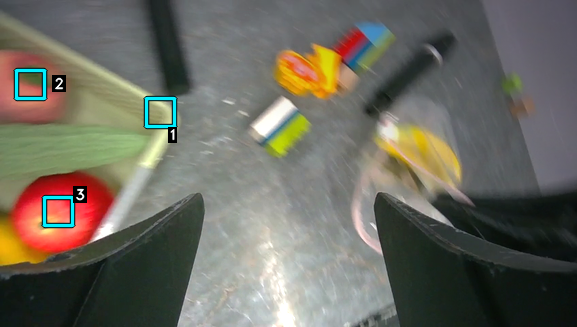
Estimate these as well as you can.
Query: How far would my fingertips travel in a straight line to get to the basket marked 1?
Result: around 0.214 meters
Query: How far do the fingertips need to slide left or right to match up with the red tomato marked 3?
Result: 0.202 meters left
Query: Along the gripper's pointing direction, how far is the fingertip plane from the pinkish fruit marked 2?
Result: around 0.146 meters
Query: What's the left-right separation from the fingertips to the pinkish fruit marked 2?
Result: 0.237 meters left
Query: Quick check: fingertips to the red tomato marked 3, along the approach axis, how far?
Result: around 0.050 meters
